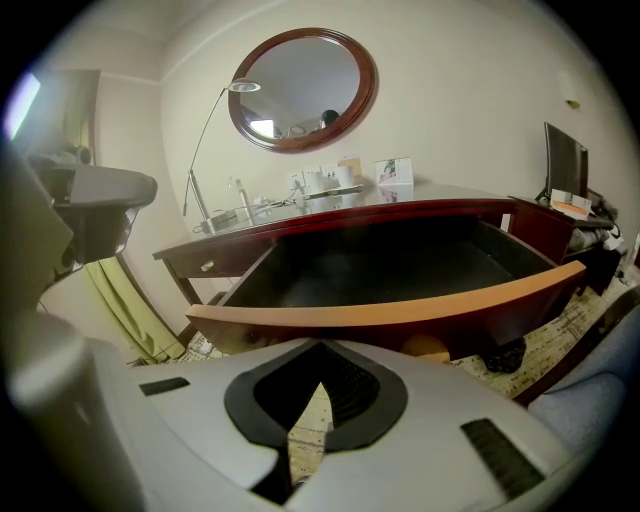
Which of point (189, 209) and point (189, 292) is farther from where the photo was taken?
point (189, 209)

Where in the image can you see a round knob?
(429, 347)

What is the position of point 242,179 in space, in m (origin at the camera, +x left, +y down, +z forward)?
(0.455, -0.487, 0.792)

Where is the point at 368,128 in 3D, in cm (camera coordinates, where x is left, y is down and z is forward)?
(-23.9, -62.5, 56.3)

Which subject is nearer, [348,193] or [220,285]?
[348,193]

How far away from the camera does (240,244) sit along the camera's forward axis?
12.50 inches

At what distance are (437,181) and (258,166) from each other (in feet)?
3.151

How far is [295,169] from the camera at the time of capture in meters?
0.722

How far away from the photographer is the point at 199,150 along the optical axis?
28.73 inches

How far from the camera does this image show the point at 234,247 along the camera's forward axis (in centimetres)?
32.6

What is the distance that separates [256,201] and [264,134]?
374 millimetres

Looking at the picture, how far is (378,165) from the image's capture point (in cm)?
59.9

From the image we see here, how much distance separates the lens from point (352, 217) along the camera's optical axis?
0.247 m

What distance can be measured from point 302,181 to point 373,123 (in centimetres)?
46.0

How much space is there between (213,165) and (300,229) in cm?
99.2

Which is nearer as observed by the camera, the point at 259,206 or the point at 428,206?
the point at 428,206

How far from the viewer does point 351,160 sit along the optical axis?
2.145 ft

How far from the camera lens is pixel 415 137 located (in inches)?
20.84
